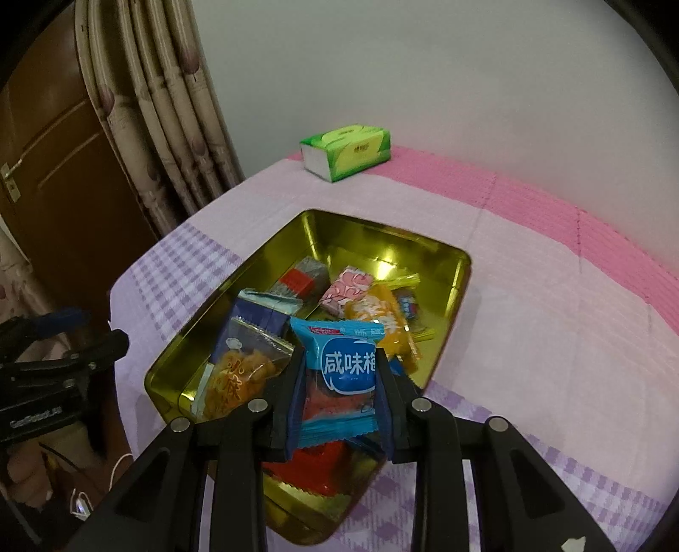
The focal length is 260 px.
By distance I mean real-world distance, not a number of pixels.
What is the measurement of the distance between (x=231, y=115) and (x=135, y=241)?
629 millimetres

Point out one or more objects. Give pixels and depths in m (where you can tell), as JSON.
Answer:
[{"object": "green tissue pack", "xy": [346, 151], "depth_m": 0.374}, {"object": "pink candy", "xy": [350, 289], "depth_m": 0.217}, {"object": "blue snack packet", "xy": [340, 374], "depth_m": 0.098}, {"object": "orange packet", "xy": [376, 314], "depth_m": 0.167}, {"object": "gold tin box", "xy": [461, 272]}, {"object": "brown wooden door", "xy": [64, 161]}]

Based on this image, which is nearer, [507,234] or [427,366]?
[427,366]

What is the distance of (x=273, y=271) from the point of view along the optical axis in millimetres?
255

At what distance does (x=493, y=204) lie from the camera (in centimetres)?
31.3

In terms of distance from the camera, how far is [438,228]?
293mm

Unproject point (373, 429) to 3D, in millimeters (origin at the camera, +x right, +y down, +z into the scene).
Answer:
(15, 62, 102)

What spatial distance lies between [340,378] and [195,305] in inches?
9.26

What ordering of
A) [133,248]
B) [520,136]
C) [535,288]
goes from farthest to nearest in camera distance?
1. [133,248]
2. [520,136]
3. [535,288]

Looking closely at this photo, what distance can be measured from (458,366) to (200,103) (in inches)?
42.46

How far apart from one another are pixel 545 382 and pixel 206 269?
0.385 metres

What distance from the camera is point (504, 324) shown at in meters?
0.199

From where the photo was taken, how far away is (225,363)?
160mm

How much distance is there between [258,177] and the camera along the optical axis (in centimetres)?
46.5

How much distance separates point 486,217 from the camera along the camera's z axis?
11.62 inches

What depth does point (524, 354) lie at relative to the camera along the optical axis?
17.7 cm

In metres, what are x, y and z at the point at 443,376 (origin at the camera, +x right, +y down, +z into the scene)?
(0.081, 0.068, 0.182)

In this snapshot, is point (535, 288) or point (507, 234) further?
point (507, 234)
